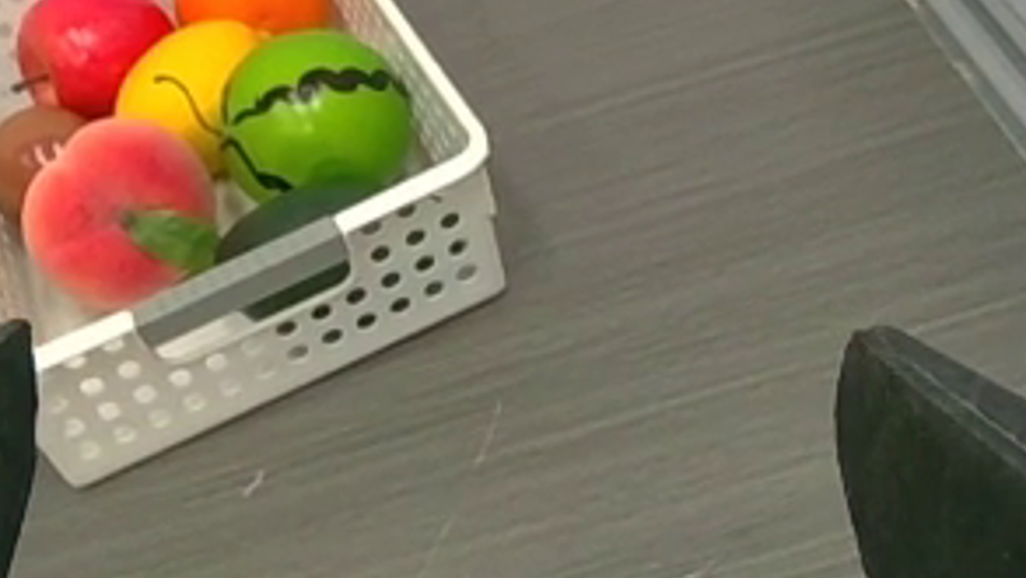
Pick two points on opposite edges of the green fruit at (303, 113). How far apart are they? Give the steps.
Physical size ≈ 7.5 cm
Edges: (225, 124), (403, 101)
Apparent size = √((403 − 225)² + (124 − 101)²) = 179 px
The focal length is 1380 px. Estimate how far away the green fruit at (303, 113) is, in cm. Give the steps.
Distance from the camera = focal length × physical size / apparent size = 1380 × 7.5 / 179 = 57.8 cm
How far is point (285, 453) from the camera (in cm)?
53.0
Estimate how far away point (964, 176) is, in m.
0.556
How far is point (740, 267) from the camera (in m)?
0.547
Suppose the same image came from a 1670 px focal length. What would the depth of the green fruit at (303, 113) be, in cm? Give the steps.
Distance from the camera = focal length × physical size / apparent size = 1670 × 7.5 / 179 = 70.0 cm
